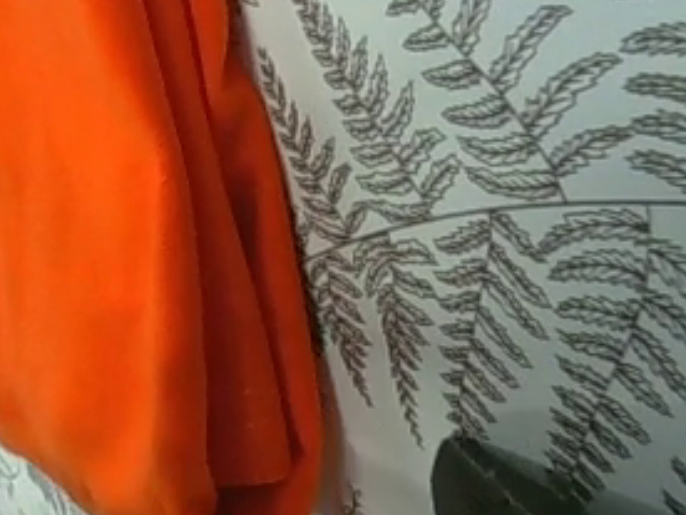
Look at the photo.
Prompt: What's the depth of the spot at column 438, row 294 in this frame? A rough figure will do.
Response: 6 inches.

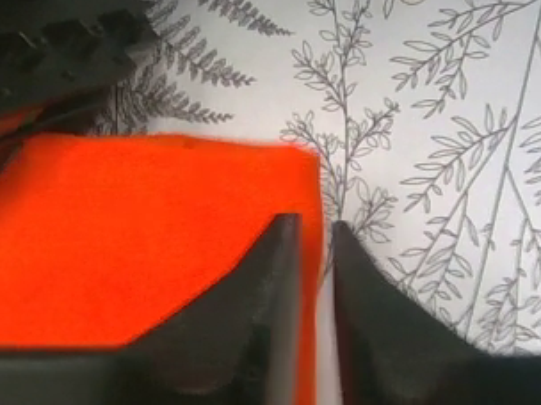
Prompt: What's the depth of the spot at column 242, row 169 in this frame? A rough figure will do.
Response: 8 inches.

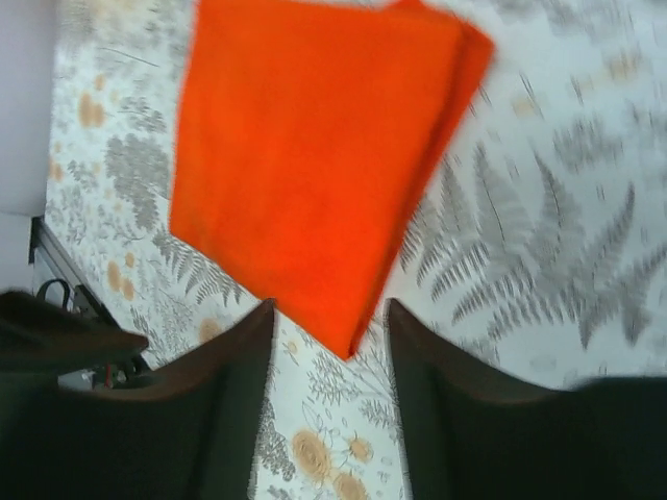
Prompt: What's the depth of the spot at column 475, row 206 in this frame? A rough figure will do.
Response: 9 inches.

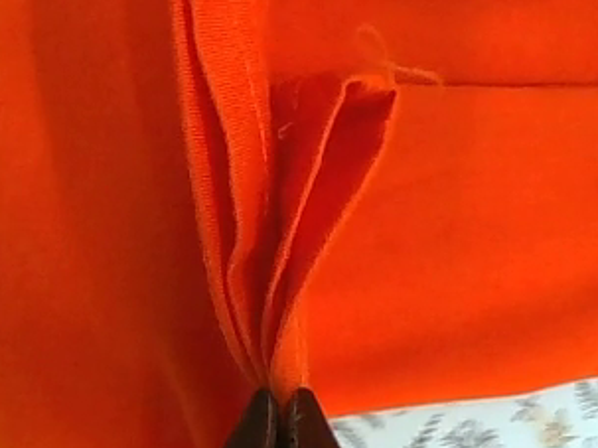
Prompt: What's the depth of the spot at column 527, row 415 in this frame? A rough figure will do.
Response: 10 inches.

